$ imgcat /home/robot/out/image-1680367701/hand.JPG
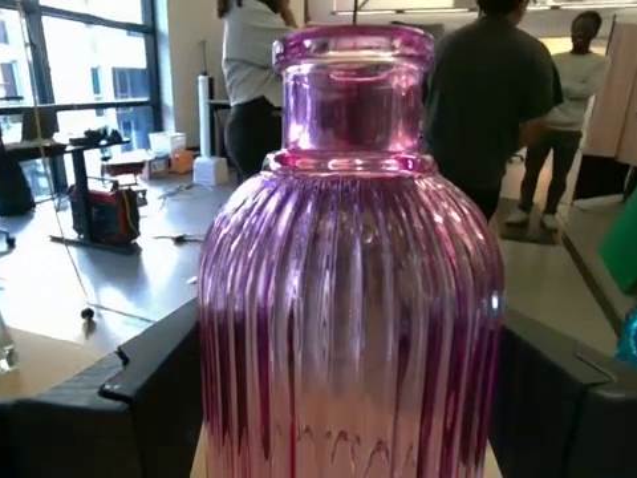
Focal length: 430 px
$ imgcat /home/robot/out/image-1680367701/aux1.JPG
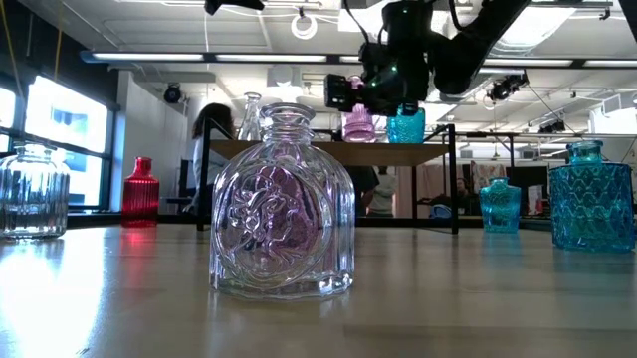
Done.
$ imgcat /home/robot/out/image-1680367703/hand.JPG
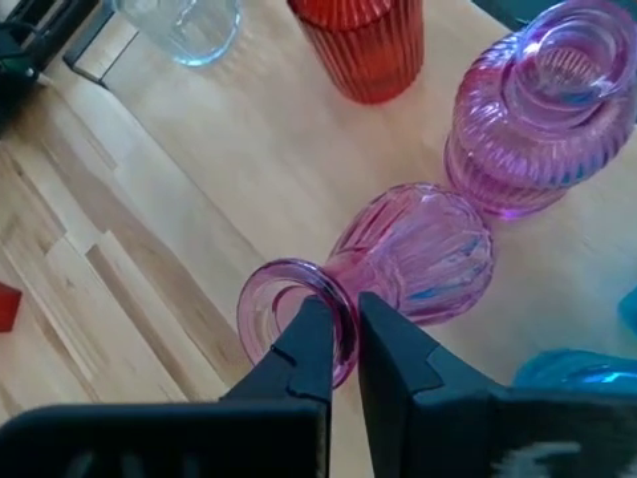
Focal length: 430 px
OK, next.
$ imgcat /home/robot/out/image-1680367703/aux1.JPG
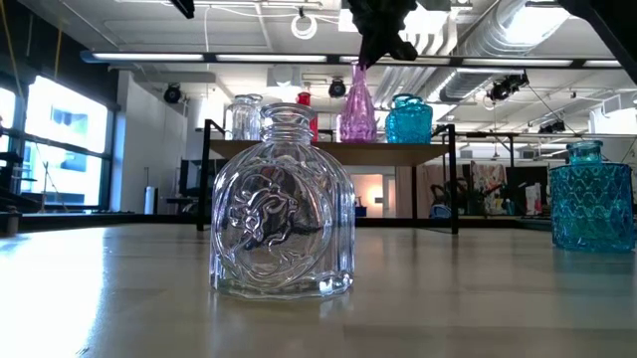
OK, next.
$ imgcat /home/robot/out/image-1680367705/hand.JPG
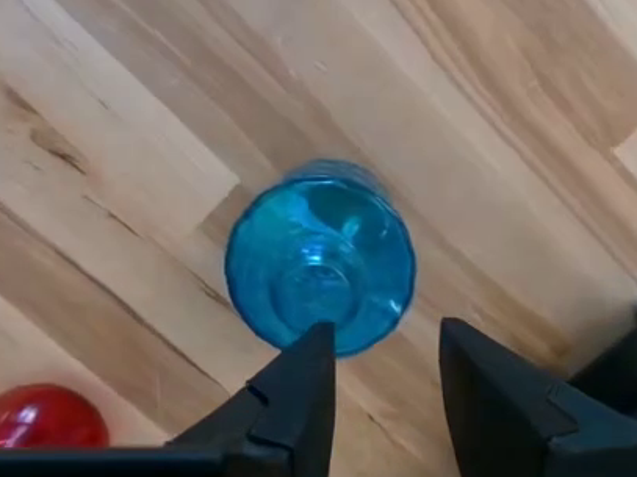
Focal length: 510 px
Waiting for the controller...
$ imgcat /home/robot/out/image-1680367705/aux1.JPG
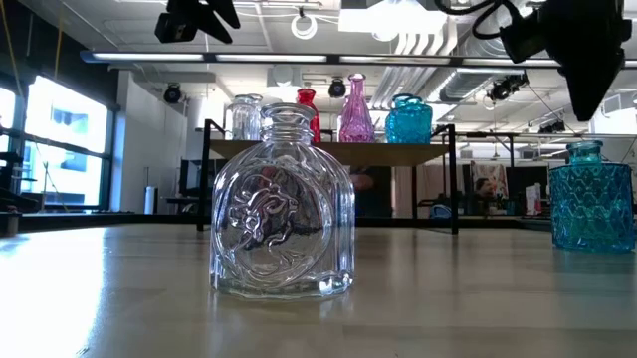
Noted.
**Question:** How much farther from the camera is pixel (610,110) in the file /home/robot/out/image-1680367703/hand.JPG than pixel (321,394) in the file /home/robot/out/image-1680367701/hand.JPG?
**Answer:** 7.7 cm

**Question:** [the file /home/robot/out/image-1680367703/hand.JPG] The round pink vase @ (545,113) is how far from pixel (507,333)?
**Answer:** roughly 13.2 cm

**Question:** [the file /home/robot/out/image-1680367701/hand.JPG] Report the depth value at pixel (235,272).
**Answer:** roughly 7.0 cm

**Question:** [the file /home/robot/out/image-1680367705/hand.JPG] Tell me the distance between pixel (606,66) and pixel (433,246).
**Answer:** roughly 11.1 cm

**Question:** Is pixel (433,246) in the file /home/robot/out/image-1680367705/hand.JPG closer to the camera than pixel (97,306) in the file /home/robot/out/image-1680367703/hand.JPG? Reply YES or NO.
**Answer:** YES

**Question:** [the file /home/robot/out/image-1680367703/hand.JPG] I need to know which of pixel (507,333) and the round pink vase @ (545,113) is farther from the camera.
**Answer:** pixel (507,333)

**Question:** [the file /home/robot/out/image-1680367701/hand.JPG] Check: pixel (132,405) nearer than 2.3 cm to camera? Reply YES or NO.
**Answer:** NO

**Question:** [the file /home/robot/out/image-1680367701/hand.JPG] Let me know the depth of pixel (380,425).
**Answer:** roughly 6.7 cm

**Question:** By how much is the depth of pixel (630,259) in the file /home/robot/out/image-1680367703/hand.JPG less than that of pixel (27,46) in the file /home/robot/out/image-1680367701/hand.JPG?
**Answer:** 326.7 cm

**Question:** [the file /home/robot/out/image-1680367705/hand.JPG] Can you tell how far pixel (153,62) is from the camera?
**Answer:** roughly 23.5 cm

